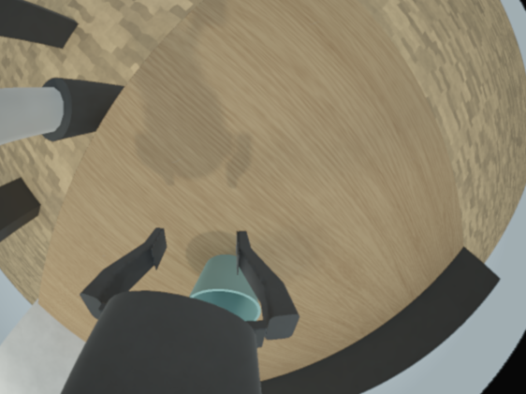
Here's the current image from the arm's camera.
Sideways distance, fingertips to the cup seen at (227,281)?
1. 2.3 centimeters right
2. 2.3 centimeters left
1.
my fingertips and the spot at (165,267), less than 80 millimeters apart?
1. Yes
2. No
2.
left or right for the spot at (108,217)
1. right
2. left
2.
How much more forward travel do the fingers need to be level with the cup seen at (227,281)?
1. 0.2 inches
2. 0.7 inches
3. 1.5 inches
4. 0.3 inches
2.
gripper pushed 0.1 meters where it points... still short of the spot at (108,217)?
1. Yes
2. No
2.
